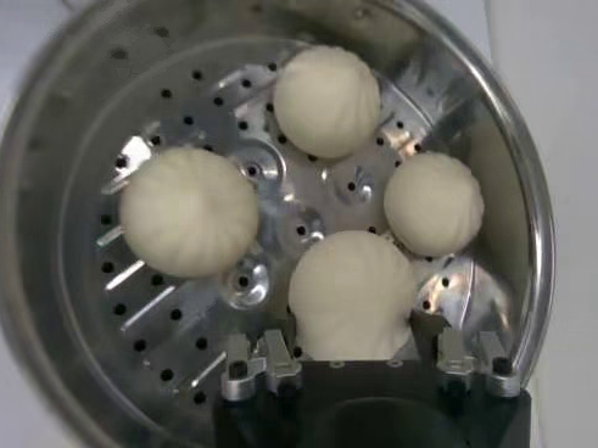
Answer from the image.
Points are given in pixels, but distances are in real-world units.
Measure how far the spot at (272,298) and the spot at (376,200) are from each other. About 10.4 centimetres.
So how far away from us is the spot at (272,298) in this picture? Approximately 27.3 centimetres.
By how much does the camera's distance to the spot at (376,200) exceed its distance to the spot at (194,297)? Around 4.2 centimetres, I think.
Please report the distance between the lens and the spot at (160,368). That's 24.0 centimetres.
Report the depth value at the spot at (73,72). The spot at (73,72) sits about 20.5 centimetres away.
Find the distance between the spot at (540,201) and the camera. About 25.0 centimetres from the camera.
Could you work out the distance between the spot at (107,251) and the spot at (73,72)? It comes to 9.9 centimetres.
